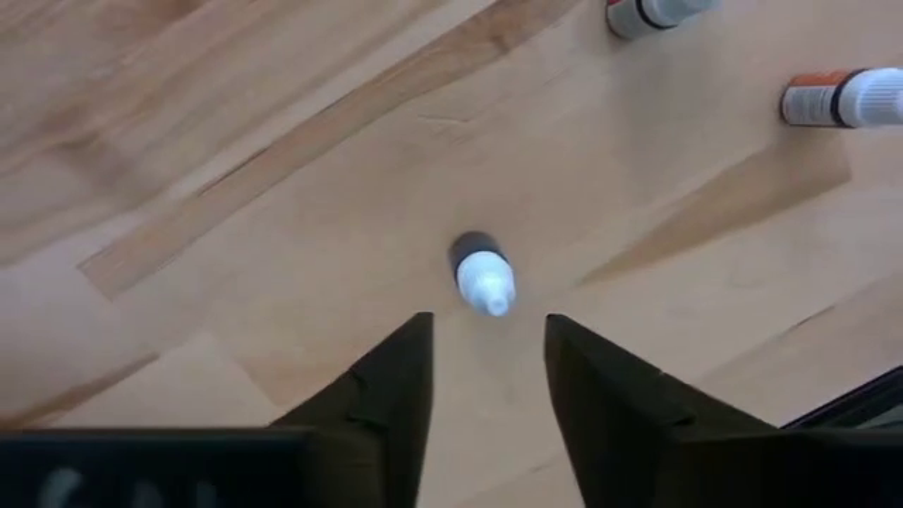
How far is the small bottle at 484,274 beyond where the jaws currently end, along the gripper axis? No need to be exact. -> 4 centimetres
